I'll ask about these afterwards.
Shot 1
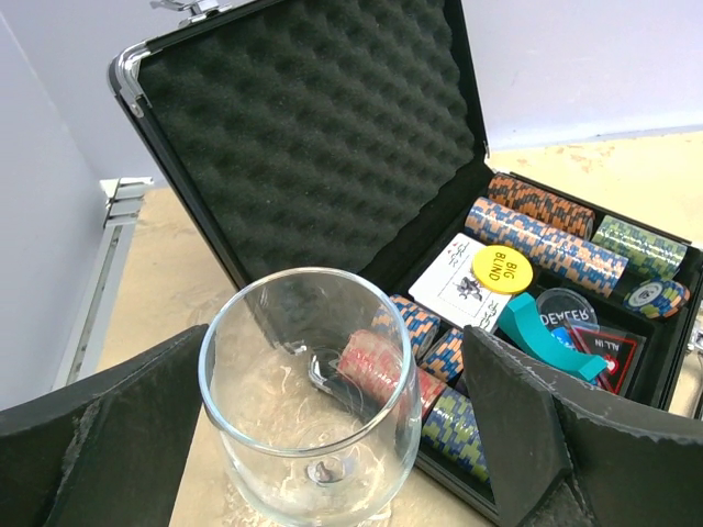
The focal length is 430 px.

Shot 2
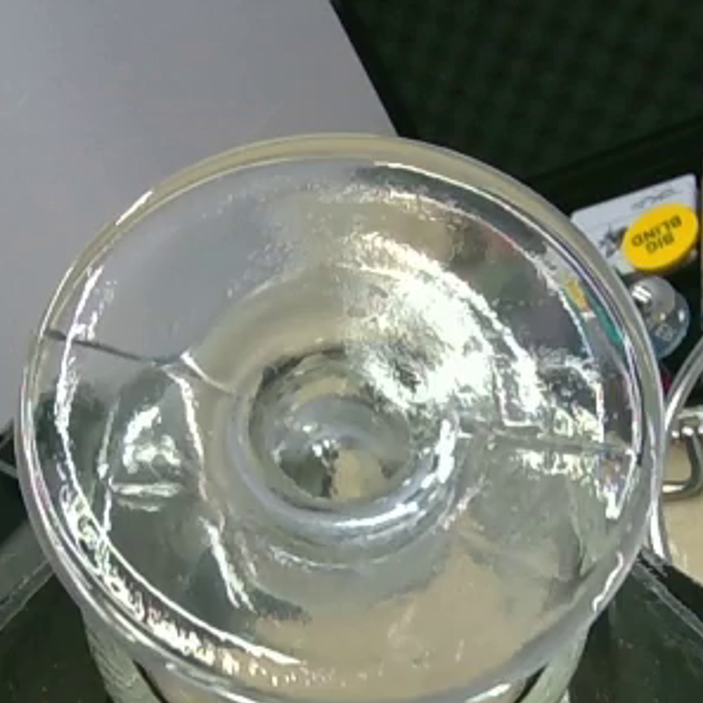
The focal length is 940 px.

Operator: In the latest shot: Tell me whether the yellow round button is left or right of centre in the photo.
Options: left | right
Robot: right
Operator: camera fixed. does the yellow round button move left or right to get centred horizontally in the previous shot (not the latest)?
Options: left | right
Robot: left
